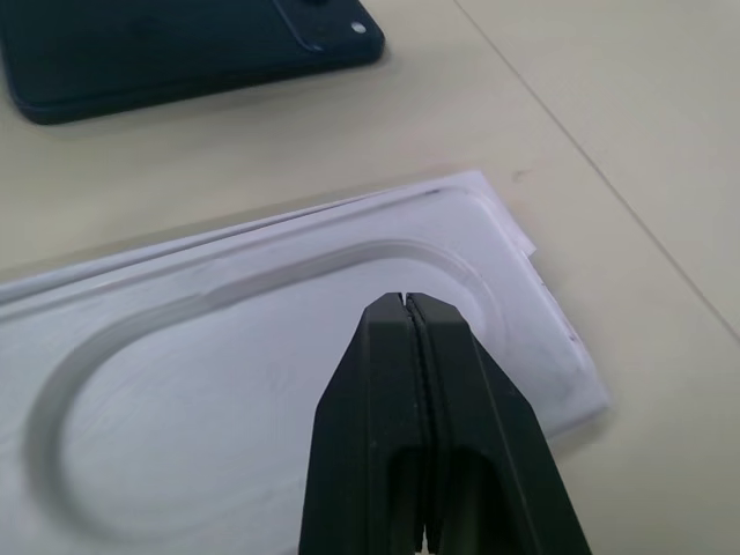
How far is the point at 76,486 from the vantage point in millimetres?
104

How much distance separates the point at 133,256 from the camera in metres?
0.133

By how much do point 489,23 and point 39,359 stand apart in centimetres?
27.1

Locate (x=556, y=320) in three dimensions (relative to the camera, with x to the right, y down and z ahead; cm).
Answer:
(6.3, 1.4, 14.9)

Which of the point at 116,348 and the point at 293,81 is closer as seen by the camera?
the point at 116,348

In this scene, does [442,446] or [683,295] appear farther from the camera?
[683,295]

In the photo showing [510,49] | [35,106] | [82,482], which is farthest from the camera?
[510,49]

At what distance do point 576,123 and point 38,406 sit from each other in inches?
9.72

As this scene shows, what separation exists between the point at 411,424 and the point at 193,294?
3.40 inches

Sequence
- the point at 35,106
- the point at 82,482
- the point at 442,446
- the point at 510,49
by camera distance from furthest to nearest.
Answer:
the point at 510,49
the point at 35,106
the point at 82,482
the point at 442,446

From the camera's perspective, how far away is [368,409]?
61mm

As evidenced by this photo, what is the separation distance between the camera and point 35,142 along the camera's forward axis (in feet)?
0.557

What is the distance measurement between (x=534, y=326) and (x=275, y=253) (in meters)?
0.085

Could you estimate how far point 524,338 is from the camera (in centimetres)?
14.1

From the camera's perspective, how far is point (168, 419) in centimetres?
11.3

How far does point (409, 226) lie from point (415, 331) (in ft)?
0.264

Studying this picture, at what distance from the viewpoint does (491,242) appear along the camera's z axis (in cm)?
16.0

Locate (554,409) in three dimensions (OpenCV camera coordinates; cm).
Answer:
(5.4, 3.8, 12.8)

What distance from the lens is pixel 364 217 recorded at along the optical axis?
152mm

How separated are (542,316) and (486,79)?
0.476 feet

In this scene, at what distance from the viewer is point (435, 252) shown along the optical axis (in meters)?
0.146

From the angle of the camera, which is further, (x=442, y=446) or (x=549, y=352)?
(x=549, y=352)

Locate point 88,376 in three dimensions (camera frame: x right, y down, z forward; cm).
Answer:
(-7.0, 2.5, 11.5)
